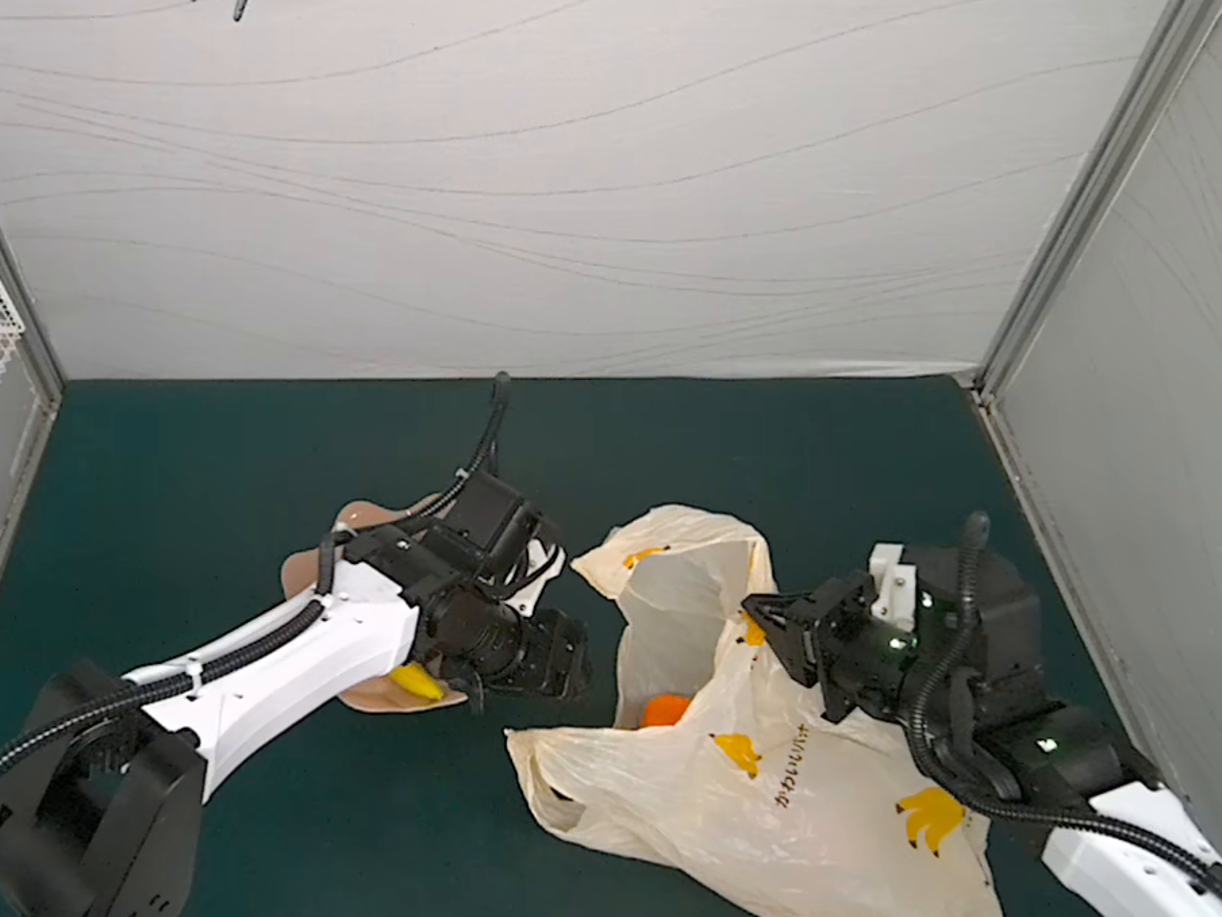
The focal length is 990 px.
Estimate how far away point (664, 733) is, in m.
0.722
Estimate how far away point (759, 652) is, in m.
0.752
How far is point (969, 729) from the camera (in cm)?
59.4
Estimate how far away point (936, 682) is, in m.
0.601
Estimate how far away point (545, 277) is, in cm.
117.6
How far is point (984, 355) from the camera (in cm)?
125.9
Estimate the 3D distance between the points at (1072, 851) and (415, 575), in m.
0.396
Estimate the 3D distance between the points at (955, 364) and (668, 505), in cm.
63.8
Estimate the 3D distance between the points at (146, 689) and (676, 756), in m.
0.394
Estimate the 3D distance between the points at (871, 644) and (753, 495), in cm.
50.3
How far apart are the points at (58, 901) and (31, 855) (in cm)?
2.8
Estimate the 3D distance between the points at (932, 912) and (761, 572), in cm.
27.6
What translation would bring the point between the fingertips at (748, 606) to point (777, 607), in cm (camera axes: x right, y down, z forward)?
1.8, -0.2, -2.1
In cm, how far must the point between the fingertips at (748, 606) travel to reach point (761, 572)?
2.9
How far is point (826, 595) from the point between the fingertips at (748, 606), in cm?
9.9
